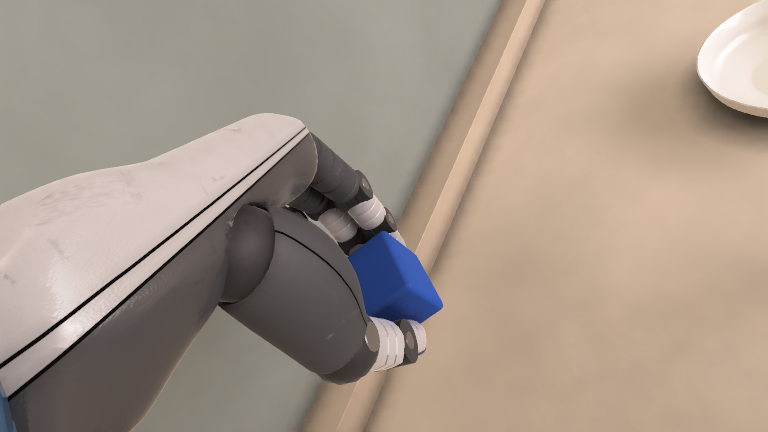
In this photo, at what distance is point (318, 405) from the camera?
1.772 ft

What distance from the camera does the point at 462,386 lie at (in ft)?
1.63

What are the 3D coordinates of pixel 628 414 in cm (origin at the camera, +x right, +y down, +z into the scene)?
(28.7, 23.3, 38.2)

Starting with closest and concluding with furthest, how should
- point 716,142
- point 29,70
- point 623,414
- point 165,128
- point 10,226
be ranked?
point 10,226 → point 29,70 → point 165,128 → point 623,414 → point 716,142

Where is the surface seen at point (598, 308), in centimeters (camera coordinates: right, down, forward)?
(29.4, 12.7, 44.8)

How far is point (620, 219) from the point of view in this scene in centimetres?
48.5

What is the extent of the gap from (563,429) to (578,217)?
11.79 inches

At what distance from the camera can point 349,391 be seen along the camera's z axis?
1.708ft

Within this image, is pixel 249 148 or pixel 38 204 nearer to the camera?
pixel 38 204

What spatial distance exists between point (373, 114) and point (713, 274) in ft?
1.66

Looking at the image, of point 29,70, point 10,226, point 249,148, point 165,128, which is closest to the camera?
point 10,226

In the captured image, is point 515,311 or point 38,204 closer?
point 38,204

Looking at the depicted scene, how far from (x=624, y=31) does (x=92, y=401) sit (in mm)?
873

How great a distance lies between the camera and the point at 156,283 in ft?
0.23

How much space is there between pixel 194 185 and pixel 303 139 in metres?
0.07

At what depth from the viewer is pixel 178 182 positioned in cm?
8.6

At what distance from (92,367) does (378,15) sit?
0.58 metres

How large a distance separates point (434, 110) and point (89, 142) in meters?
0.54

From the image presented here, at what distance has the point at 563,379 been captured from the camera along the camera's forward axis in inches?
17.01

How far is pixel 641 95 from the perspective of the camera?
1.826ft

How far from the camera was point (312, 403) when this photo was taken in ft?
1.80

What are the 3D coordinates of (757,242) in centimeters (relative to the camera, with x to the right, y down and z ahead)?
(44.7, 3.2, 39.1)
